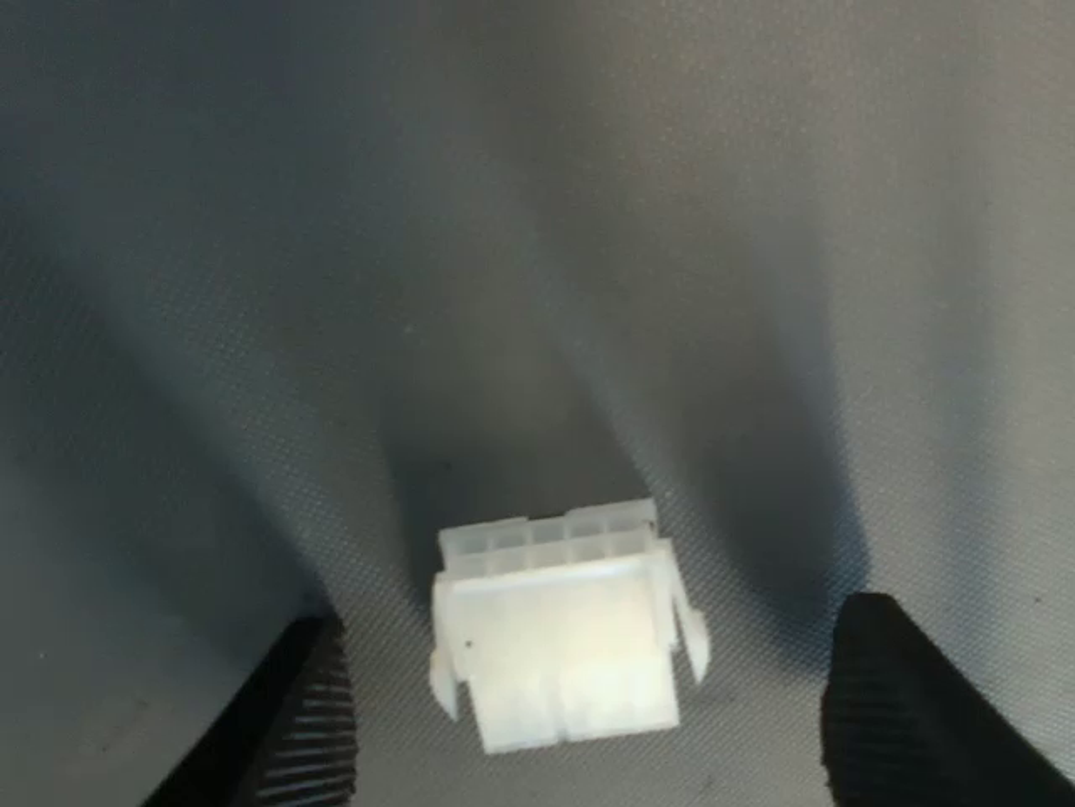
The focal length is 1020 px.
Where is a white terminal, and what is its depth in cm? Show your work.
Location: (558, 627)
Edge pixels: (435, 646), (694, 608)
Apparent span = sqrt((694 - 435)**2 + (646 - 608)**2) = 262 px
Actual span ~ 3.0 cm
Depth = focal length * actual span / apparent span = 1020 * 3.0 / 262 = 11.7 cm
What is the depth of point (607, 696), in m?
0.117
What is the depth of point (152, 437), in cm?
11.0
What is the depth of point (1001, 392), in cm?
11.4
